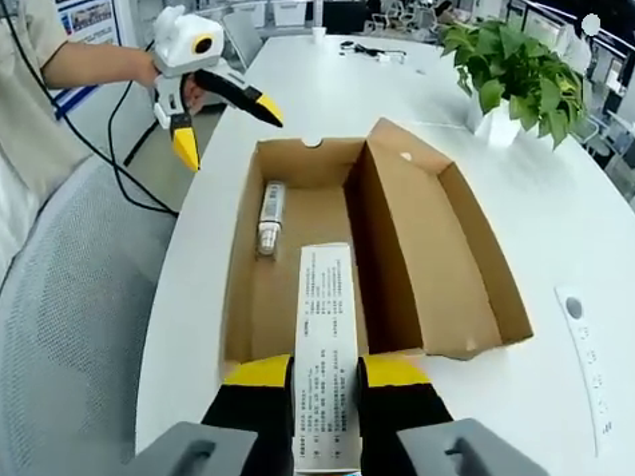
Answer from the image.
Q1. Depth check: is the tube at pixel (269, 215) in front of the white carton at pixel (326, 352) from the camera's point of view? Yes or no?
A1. No

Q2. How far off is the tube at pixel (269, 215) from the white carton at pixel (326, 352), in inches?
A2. They're about 10.4in apart.

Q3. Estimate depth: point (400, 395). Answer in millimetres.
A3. 78mm, roughly.

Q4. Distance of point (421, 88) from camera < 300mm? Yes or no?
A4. No

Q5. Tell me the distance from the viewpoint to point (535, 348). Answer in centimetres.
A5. That's 25.9cm.

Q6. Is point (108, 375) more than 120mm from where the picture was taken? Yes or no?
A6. Yes

